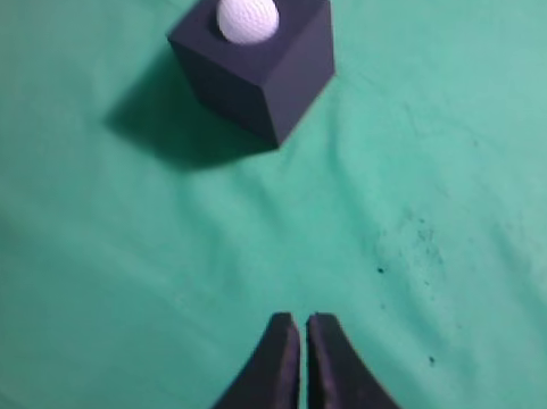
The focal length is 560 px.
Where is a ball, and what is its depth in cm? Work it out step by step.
Position in the image: (246, 13)
Edges: (216, 14), (278, 14)
Size in the image = 278 - 216 = 62 px
True size ≈ 4.0 cm
Distance = focal length · true size / size in the image = 560 · 4.0 / 62 = 36.1 cm
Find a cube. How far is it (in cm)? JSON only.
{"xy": [267, 66], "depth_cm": 36.0}
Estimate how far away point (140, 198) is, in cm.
42.3
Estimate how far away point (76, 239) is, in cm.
41.4
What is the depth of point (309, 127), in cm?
43.3
